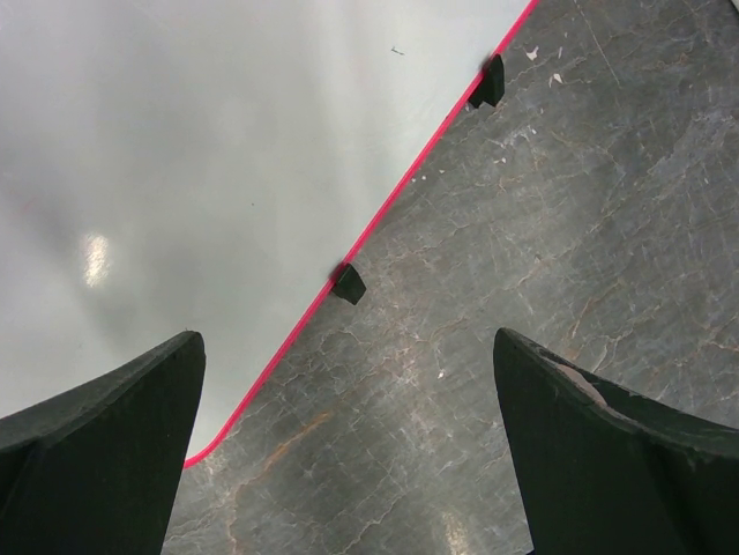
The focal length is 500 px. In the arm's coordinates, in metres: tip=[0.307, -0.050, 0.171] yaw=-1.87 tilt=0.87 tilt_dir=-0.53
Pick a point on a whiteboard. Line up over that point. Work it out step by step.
Whiteboard: pixel (144, 174)
Where the gripper would land: (289, 304)
Offset right in the picture ≈ -0.062 m
Offset up in the picture ≈ 0.056 m
Picture right, in the arm's axes = (cos(yaw), sin(yaw)) = (cos(-1.87), sin(-1.87)) = (-0.295, -0.956)
Picture up, in the arm's axes = (-sin(yaw), cos(yaw)) = (0.956, -0.295)
Move = offset right × picture right + offset up × picture up = -0.062 × (-0.295, -0.956) + 0.056 × (0.956, -0.295) = (0.072, 0.043) m
Goal = tip + move = (0.307, -0.050) + (0.072, 0.043) = (0.379, -0.007) m
Length of the move = √(0.072² + 0.043²) = 0.084 m
Lined up already (within 0.02 m)? 0.084 ≥ 0.02, so no
